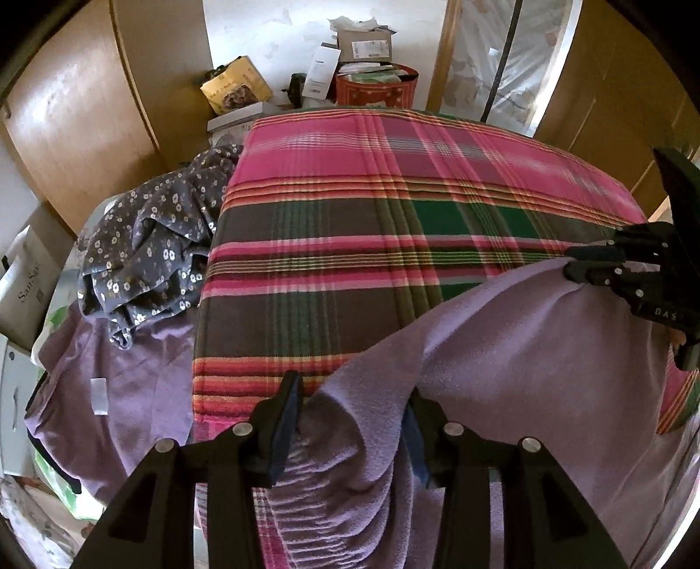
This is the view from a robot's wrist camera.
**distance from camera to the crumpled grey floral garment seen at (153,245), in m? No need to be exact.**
Approximately 0.18 meters.

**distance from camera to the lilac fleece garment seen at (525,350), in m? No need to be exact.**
Approximately 0.13 meters.

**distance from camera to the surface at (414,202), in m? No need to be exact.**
Approximately 0.19 meters.

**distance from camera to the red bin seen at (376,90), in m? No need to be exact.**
Approximately 0.68 meters.

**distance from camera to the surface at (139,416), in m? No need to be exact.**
Approximately 0.18 meters.

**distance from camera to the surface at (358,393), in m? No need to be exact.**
Approximately 0.11 meters.

